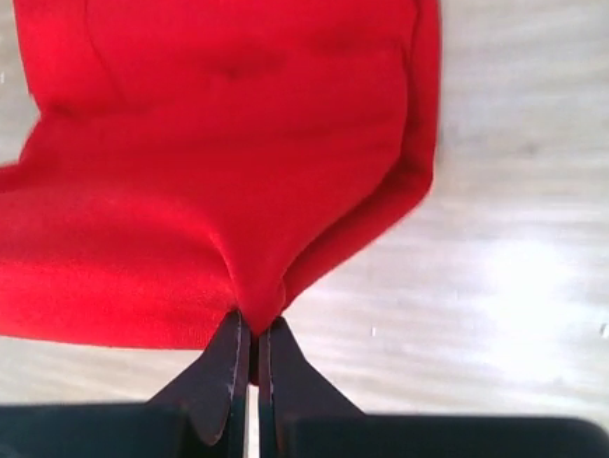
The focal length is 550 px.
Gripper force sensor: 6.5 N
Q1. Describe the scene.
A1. A dark two-fingered gripper is pinching a piece of red fabric. The fabric is folded and gathers where the fingers hold it. Beneath it is a pale surface with a wood-like grain and a bright patch of reflected light on the right.

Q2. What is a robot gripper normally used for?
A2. It is used for grasping, holding and moving objects.

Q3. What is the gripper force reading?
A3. 6.5 N

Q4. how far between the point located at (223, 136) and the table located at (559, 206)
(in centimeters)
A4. 16.9cm

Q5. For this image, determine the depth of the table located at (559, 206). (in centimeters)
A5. 25.9cm

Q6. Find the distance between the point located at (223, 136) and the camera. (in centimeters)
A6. 29.7cm

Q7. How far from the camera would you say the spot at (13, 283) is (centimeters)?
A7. 18.5cm

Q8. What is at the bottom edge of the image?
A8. It is a dark gripper with two fingers.

